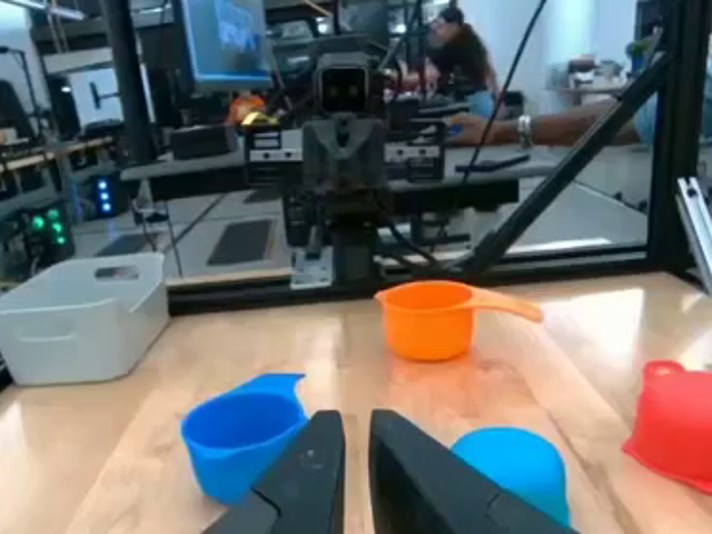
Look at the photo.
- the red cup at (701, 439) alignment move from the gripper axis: 8.6 inches right, 4.6 inches down
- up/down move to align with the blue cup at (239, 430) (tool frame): 5.8 inches down
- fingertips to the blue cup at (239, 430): 12.8 inches
